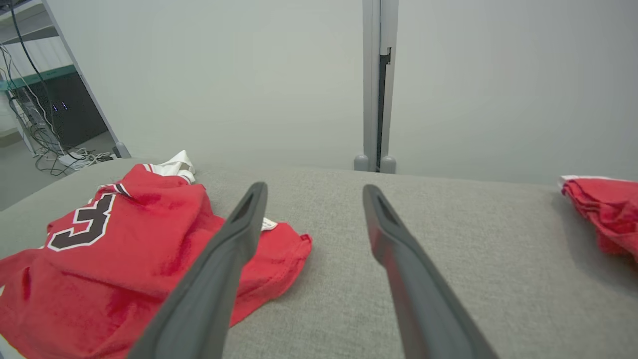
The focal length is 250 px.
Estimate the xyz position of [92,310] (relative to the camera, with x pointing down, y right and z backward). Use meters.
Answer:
(0.102, -0.169, -0.177)

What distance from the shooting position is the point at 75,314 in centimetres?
17.3

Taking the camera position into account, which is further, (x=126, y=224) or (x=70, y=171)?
(x=70, y=171)

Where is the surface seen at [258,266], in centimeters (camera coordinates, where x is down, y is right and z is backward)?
(7.1, -4.5, -19.2)

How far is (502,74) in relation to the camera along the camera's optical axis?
454 millimetres

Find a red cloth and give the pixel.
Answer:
[605, 212]

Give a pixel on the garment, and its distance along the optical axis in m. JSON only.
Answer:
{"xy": [125, 250], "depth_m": 0.192}

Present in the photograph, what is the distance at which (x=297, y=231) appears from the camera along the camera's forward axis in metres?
0.263

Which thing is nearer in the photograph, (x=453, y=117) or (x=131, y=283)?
(x=131, y=283)

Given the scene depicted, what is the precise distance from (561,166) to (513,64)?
0.849 ft

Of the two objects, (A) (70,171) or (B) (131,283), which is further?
(A) (70,171)

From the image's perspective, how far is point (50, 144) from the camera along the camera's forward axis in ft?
5.206

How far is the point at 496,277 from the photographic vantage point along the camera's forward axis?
7.75 inches

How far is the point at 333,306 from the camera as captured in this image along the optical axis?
19.0 cm

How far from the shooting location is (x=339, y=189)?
0.332 m

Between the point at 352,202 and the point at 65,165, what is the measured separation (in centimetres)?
189.5

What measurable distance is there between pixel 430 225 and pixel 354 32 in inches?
16.83

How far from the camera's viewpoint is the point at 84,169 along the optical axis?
508 mm

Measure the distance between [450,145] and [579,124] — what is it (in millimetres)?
238
